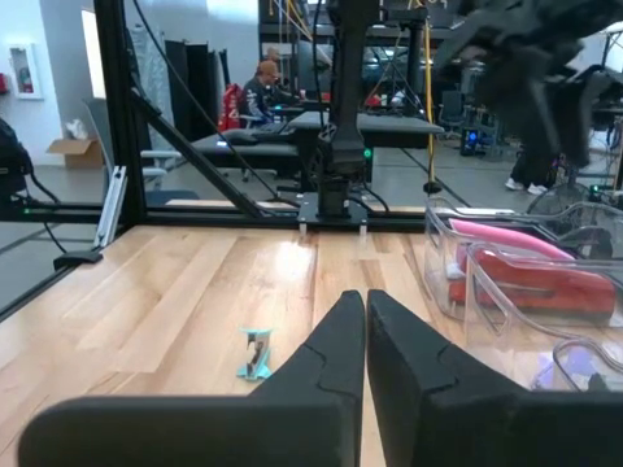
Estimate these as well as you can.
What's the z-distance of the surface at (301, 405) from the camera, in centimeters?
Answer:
3.4 cm.
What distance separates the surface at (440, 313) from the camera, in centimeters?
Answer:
48.7 cm.
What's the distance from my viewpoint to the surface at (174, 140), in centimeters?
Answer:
72.5 cm.
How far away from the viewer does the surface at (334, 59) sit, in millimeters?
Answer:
666 mm.
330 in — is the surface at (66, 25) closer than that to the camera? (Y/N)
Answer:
Y.
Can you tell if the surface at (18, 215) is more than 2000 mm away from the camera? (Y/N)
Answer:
N.
